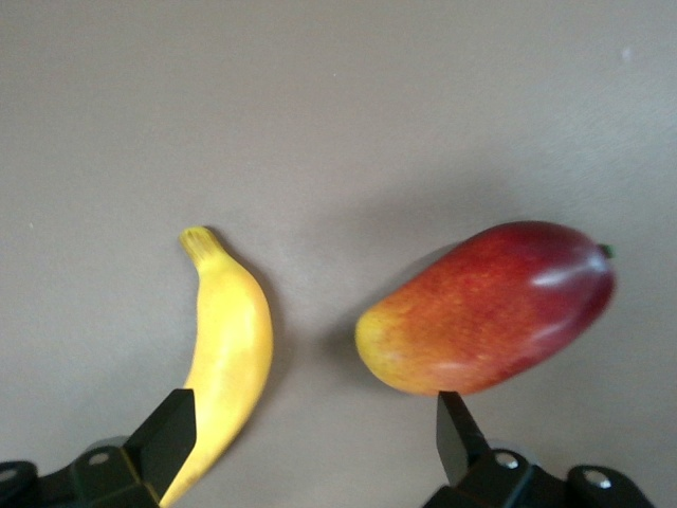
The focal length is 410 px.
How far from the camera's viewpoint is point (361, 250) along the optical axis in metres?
0.23

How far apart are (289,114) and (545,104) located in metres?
0.14

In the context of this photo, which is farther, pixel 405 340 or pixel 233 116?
pixel 233 116

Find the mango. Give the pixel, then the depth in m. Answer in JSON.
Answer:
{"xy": [487, 306], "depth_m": 0.171}

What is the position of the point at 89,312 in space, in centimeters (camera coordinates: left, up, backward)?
(14.9, -3.2, -24.0)

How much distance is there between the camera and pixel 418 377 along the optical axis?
0.597 ft

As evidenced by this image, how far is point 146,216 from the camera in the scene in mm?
238

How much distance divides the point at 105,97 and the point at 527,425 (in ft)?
1.00

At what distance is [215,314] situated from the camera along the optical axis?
20.7cm

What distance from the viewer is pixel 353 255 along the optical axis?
0.23 metres

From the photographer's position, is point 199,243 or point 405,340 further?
point 199,243

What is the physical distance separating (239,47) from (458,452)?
0.760ft

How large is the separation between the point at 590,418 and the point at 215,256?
0.732 feet

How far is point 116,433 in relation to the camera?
23.9 centimetres

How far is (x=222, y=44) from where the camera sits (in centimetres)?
23.5

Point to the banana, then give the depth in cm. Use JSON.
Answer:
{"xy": [224, 355], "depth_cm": 20.2}

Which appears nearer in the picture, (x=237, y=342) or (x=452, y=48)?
(x=237, y=342)

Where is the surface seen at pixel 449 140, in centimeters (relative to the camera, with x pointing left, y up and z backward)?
(-5.9, 6.6, -22.7)

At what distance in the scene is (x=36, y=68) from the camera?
0.24m
